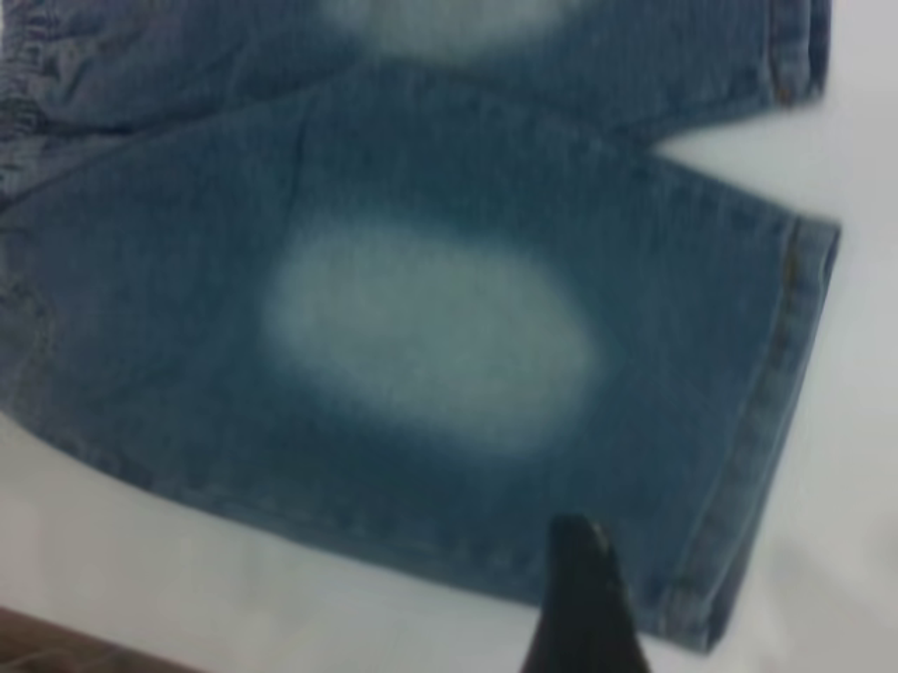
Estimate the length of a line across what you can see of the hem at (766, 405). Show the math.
Physical size ~ 17.7 cm
Edges: (676, 641), (836, 225)
Apparent size = sqrt((836 - 676)**2 + (641 - 225)**2) = 446 px
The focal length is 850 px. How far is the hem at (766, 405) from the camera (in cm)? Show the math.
Depth = focal length * physical size / apparent size = 850 * 17.7 / 446 = 33.7 cm
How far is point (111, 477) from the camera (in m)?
0.462
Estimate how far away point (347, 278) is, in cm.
41.9
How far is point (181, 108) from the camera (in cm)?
47.7
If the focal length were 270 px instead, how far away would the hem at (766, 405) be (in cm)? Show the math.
Depth = focal length * physical size / apparent size = 270 * 17.7 / 446 = 10.7 cm
